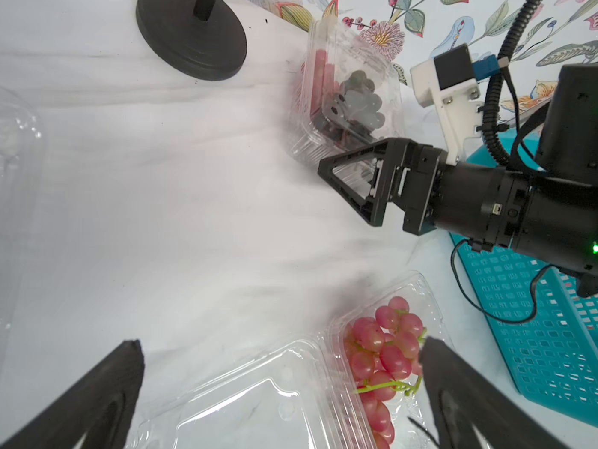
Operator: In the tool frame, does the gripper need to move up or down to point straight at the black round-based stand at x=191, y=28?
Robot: In gripper coordinates, pointing straight at the black round-based stand at x=191, y=28 requires the gripper to move up.
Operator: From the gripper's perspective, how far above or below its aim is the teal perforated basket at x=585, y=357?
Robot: Nudge it 18.5 centimetres down.
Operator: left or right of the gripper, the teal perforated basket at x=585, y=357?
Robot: Right, I think.
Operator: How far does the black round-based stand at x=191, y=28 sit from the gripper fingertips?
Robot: I estimate 28.4 centimetres.
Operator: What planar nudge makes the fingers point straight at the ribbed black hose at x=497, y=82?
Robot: About 15.8 centimetres to the right and 6.1 centimetres up.
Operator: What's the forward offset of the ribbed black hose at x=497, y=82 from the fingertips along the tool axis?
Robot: 16.2 centimetres or so.
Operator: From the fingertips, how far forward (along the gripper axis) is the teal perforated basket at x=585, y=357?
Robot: The teal perforated basket at x=585, y=357: 13.0 centimetres.
